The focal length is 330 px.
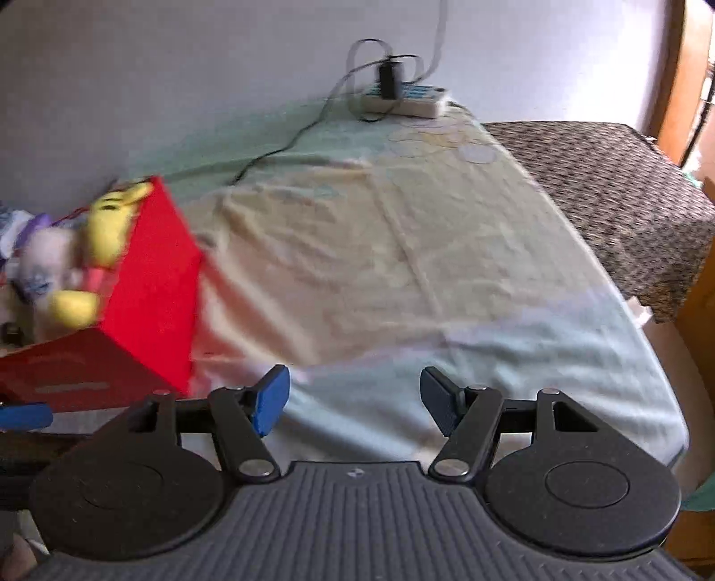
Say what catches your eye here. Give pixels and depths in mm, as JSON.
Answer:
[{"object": "power strip", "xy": [404, 101], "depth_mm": 521}, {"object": "dark patterned cloth", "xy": [616, 178], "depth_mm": 581}]

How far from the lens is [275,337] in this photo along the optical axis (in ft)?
0.99

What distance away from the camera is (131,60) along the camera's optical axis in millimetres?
447

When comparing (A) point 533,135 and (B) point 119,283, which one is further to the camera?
(A) point 533,135

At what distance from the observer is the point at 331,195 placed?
42.1 centimetres

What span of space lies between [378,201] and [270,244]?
14.1 cm

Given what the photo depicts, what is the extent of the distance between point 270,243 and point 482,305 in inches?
9.62

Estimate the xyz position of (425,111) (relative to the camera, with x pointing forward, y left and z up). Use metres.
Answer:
(0.520, -0.119, 0.315)

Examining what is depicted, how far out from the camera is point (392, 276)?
1.072ft

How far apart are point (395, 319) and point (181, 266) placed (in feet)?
0.75

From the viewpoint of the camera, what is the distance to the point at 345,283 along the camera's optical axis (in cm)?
32.9

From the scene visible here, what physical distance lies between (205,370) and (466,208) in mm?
336

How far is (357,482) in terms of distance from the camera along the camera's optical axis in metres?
0.05

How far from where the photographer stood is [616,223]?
1.631ft

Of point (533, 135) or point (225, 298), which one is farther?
point (533, 135)

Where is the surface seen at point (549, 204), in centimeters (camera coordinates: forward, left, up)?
(36.5, -24.4, 10.8)

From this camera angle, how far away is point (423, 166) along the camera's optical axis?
43.7cm

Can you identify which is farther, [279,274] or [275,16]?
[275,16]
